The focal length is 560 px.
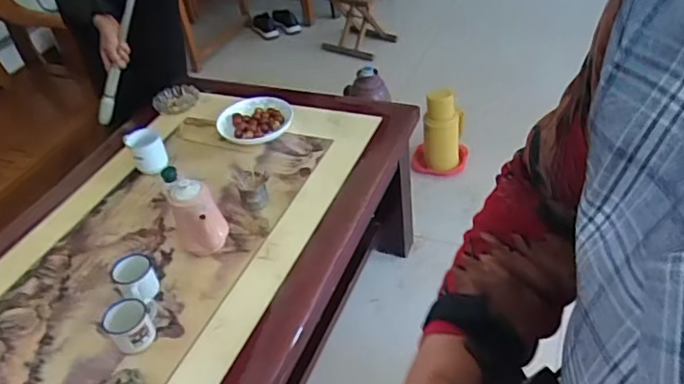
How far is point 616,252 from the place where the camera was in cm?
24.4

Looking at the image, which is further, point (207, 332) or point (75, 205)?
point (75, 205)

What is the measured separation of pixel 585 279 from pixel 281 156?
125.6 centimetres

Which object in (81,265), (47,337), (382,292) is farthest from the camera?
(382,292)

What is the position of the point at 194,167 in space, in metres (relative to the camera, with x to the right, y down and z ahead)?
(-0.392, -0.066, 1.493)

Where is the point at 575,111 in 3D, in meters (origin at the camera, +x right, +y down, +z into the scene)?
(0.133, -0.046, 0.321)

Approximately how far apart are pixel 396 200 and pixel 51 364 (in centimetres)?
106.1

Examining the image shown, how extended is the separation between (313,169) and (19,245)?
71.8 cm

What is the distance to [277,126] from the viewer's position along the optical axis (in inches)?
62.03

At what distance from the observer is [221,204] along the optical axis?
1340 millimetres

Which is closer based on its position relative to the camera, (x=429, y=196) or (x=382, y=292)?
(x=382, y=292)

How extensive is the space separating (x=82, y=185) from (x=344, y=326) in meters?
0.791

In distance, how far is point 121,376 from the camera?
38.55 inches

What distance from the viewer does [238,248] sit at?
4.010ft

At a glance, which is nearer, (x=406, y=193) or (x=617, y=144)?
(x=617, y=144)

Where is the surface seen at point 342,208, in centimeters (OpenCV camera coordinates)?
(0.1, 3.8, 131.3)

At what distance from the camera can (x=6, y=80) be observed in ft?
8.114

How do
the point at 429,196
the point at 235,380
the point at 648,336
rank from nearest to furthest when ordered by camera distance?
the point at 648,336, the point at 235,380, the point at 429,196

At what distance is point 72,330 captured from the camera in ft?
3.588

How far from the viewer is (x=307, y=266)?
115.1 centimetres

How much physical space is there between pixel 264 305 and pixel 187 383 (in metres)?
0.199

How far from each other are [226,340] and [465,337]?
749mm

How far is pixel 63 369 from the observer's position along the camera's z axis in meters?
1.025
